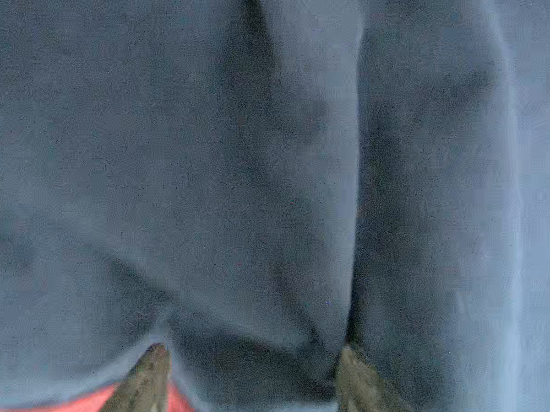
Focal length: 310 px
The camera is separated from point (81, 151) by 83 mm.
The camera sees the navy cloth seen at (132, 115) at a depth of 84 mm.
The depth of point (190, 386) is 105 mm.
